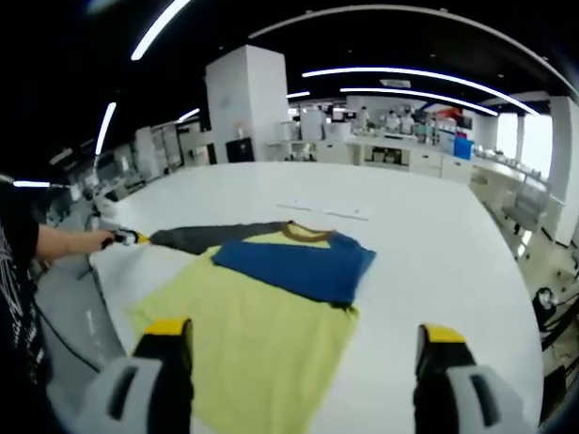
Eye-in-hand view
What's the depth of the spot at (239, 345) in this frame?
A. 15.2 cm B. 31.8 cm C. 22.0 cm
C

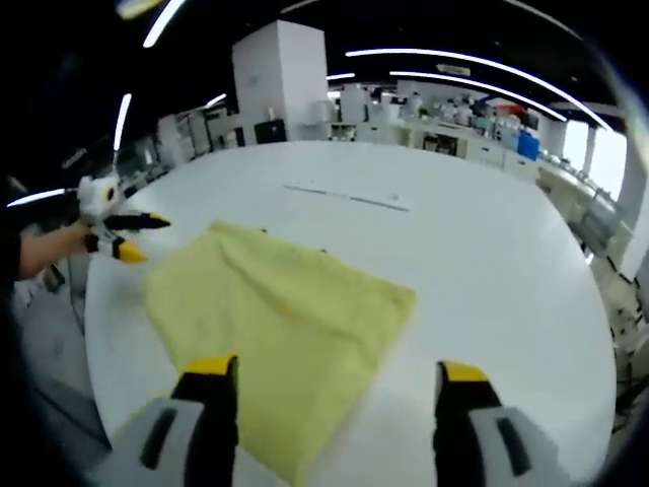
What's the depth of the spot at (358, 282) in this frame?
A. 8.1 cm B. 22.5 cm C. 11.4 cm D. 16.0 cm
B

